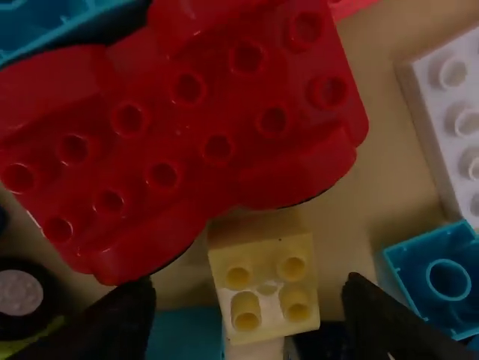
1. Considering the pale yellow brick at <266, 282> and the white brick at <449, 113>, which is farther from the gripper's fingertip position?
the white brick
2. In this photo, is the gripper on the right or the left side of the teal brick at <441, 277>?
left
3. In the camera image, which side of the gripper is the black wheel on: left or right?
left
